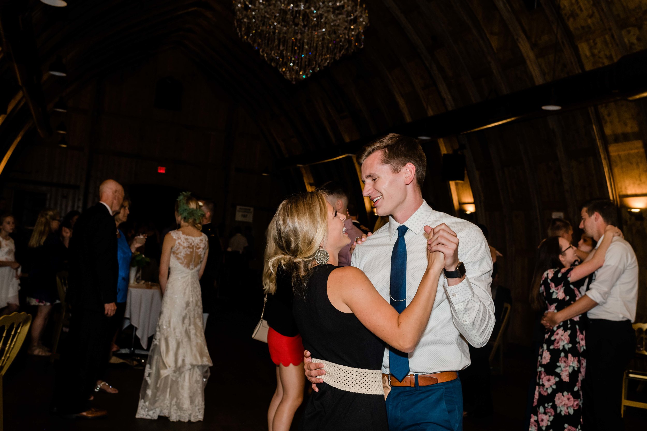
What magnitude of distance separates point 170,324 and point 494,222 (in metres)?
6.45

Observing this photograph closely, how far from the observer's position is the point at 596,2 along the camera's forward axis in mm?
6160

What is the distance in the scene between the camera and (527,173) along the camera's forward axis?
26.5ft

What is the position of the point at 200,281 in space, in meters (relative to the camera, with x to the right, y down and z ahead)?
(-1.31, 0.71, 5.39)

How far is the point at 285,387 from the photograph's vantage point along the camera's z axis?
3.14m

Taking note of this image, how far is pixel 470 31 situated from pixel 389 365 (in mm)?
7316

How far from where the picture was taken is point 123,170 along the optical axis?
14102 mm

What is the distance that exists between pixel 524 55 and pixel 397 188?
247 inches

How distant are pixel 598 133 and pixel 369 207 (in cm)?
563

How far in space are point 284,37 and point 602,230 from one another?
6.21 metres

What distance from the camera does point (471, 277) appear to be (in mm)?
1798

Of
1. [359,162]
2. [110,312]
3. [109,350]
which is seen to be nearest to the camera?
[359,162]

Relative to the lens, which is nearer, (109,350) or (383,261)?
(383,261)

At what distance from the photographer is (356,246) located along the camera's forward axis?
7.32 ft

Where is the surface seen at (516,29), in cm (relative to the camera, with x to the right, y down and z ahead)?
(279, -269, 727)

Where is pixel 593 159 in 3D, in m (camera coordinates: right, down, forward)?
(3.78, -0.78, 7.06)

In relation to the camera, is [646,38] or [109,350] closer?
[109,350]

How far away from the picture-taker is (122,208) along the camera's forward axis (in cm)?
481

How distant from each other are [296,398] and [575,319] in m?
2.14

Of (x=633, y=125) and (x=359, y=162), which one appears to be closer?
(x=359, y=162)

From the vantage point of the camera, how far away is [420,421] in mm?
1746

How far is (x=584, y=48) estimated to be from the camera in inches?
264

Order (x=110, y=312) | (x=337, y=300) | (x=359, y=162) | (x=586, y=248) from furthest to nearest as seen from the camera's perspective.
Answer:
(x=586, y=248) > (x=110, y=312) > (x=359, y=162) > (x=337, y=300)
